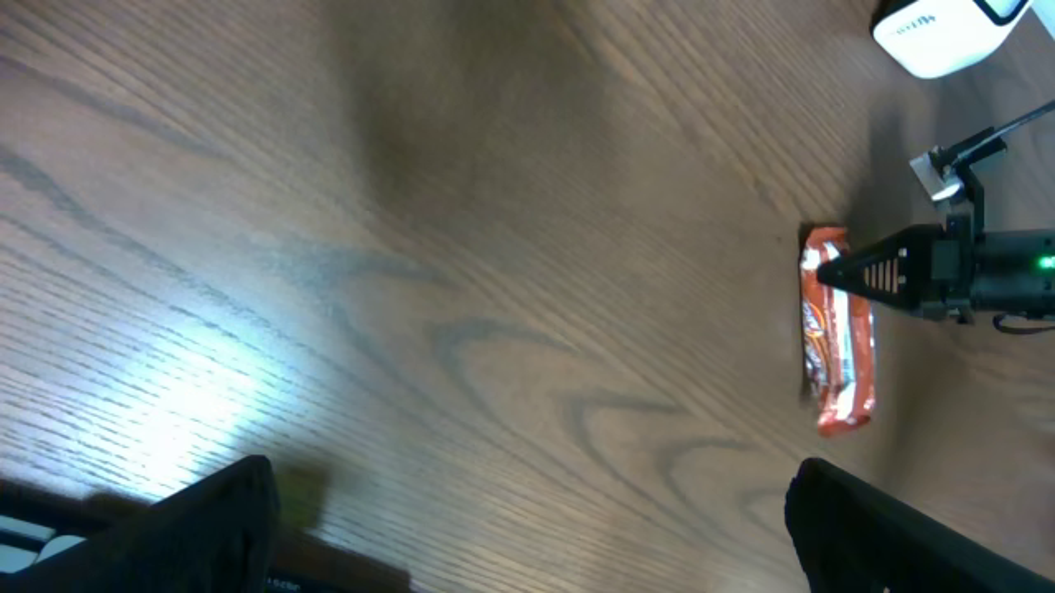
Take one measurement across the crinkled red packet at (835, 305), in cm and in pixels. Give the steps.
True span: about 18.5 cm
Opposite edges: (831, 228), (844, 431)
Apparent span = sqrt((844 - 831)^2 + (431 - 228)^2) = 203 px
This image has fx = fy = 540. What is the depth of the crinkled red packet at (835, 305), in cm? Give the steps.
Distance = focal length * true span / apparent span = 540 * 18.5 / 203 = 49.2 cm
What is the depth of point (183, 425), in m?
0.303
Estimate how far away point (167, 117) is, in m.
0.283
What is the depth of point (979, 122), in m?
0.528
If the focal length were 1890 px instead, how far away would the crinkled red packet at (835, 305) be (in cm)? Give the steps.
Distance = focal length * true span / apparent span = 1890 * 18.5 / 203 = 172.2 cm
